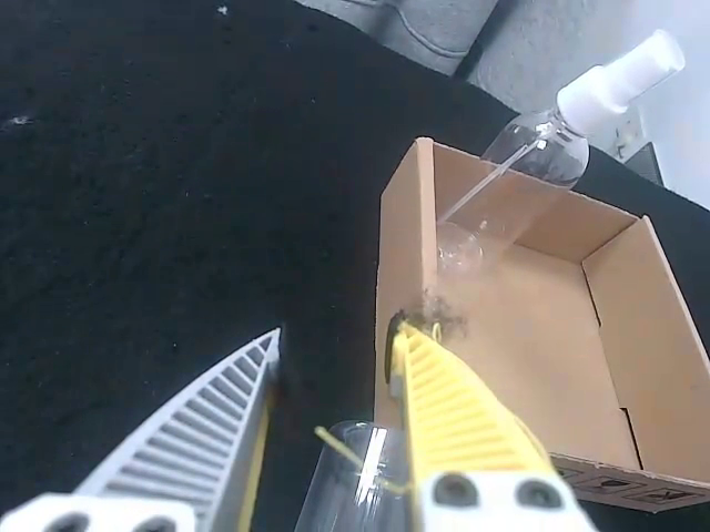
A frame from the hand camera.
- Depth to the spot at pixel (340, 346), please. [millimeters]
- 235 millimeters.
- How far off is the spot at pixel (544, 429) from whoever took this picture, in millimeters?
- 252 millimeters.
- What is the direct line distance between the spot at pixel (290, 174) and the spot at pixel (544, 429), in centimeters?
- 18.9 centimeters.
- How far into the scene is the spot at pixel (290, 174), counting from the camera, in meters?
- 0.287 meters.
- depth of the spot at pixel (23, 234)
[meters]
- 0.213 meters.
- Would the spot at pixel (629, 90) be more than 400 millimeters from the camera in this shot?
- Nope.
